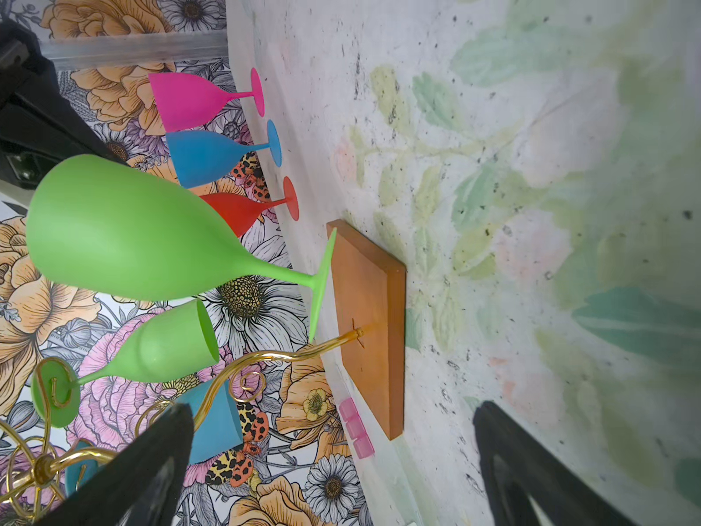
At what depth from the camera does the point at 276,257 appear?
699 mm

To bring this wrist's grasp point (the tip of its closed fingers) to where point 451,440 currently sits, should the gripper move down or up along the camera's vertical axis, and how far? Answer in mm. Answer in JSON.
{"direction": "down", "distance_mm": 95}

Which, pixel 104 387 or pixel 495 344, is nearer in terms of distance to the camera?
pixel 495 344

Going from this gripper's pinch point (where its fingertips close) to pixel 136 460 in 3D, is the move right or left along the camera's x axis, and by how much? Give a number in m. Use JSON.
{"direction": "left", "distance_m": 0.045}

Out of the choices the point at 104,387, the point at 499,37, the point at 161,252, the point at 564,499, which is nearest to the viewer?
the point at 564,499

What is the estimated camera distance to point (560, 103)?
11.6 cm

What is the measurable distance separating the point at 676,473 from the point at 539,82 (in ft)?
0.489

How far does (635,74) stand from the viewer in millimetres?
96

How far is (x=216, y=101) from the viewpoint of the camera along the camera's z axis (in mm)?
483

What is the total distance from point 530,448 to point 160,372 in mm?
372

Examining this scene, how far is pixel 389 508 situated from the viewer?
1.679 ft

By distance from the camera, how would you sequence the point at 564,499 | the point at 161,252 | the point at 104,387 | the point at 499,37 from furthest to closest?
the point at 104,387 → the point at 161,252 → the point at 499,37 → the point at 564,499

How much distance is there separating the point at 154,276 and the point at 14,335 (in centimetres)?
63.1

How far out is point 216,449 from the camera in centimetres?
35.2

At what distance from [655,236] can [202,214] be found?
21.8 cm

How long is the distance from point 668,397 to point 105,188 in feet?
0.903

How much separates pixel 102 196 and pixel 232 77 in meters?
0.717

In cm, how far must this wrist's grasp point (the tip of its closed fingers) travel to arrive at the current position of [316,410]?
65.0

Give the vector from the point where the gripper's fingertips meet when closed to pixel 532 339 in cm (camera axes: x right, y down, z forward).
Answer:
(9.8, -1.1, 6.3)

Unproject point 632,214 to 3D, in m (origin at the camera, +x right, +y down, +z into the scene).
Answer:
(0.097, -0.016, 0.107)

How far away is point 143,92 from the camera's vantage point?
0.657 metres

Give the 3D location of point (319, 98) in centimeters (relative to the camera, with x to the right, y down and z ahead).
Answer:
(-3.4, -16.3, 30.5)

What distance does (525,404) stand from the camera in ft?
0.577

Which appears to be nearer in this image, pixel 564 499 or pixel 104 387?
pixel 564 499

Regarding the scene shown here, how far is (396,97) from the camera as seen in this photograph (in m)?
0.198

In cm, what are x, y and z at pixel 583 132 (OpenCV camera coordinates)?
(8.6, -4.5, 11.2)
